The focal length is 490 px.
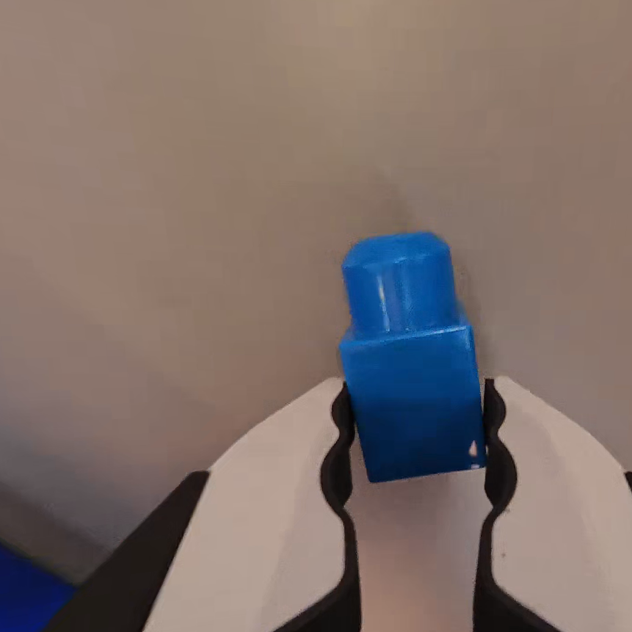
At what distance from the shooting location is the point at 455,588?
0.176m

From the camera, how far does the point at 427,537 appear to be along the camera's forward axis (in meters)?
0.176

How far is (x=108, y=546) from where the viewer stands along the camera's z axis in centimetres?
19.6

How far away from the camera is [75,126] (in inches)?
7.05

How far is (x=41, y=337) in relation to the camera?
0.619ft

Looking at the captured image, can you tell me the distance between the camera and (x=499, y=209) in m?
0.160

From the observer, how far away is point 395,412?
0.116 meters

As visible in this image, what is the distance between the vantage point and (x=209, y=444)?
185 millimetres
